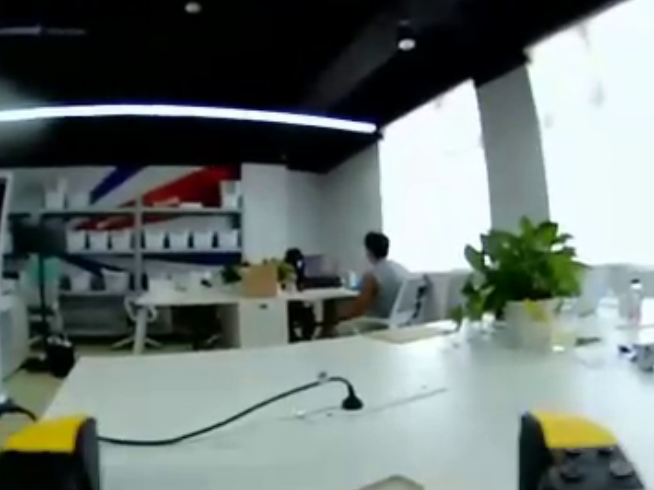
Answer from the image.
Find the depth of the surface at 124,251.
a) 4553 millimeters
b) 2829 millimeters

a

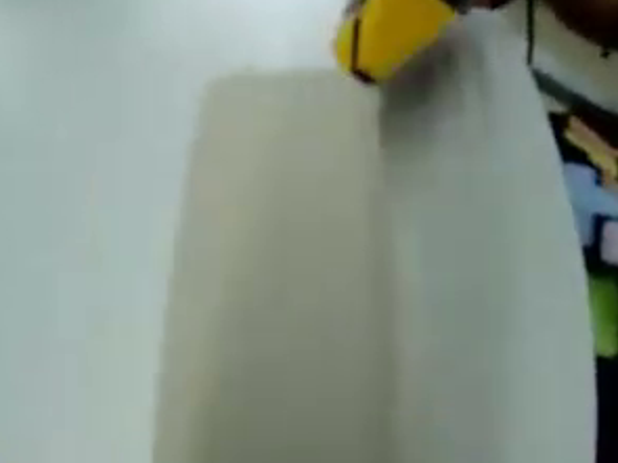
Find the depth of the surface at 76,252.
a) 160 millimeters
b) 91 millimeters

a

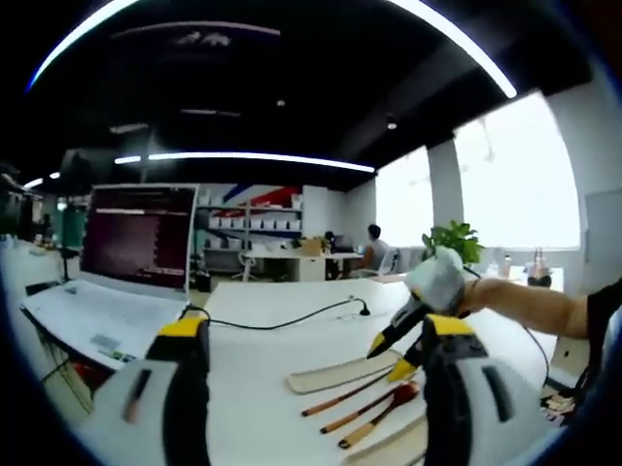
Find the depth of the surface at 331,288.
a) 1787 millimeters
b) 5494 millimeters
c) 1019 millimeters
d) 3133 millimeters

c

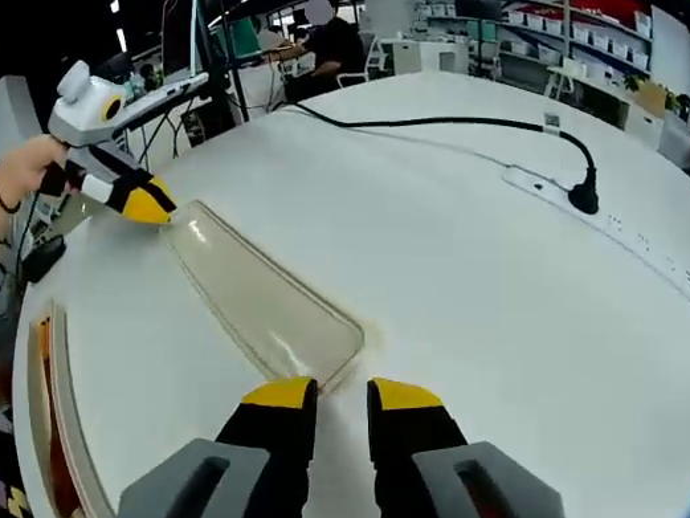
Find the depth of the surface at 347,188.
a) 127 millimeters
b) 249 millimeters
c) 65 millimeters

b

